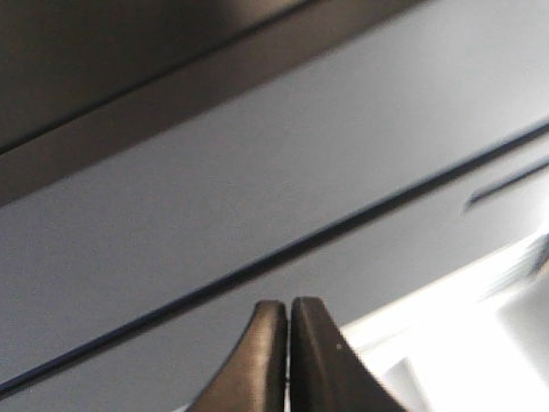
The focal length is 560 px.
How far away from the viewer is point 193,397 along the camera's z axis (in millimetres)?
995

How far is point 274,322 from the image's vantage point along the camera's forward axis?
0.342 feet

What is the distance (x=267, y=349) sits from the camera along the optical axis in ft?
0.307

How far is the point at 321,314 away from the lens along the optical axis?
109mm

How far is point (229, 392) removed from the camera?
0.081 metres

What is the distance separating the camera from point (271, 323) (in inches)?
4.08

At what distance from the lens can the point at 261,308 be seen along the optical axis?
0.111 m

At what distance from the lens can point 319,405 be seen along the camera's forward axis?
7.9cm

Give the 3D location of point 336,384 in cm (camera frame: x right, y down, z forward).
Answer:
(0.9, 2.6, 8.3)

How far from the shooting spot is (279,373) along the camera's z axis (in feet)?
0.293
